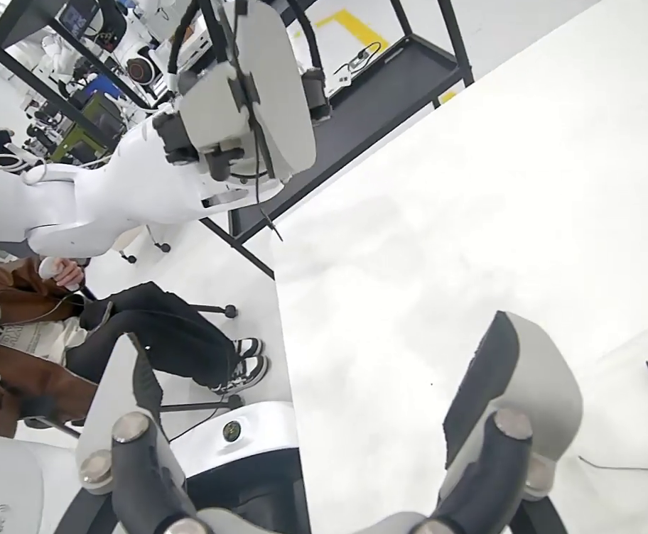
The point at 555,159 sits 0.35 m from the camera.
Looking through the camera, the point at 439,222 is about 0.40 m away.
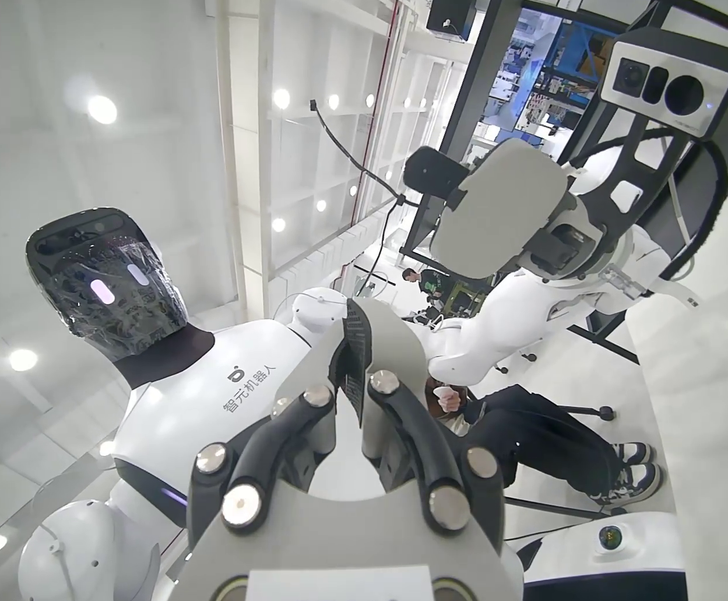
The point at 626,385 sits 1.04 m from the camera.
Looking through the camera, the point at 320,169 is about 3.83 m away.
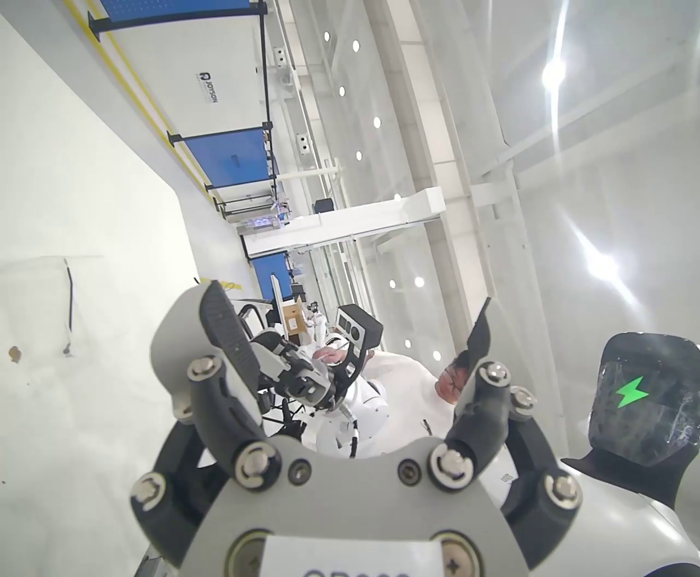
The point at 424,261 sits 5.05 m from the camera.
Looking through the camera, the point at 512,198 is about 3.67 m away.
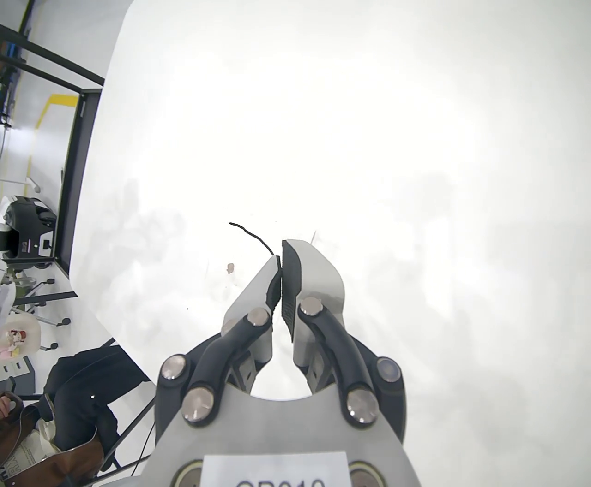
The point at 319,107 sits 0.22 m from the camera.
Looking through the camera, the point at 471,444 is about 0.16 m away.
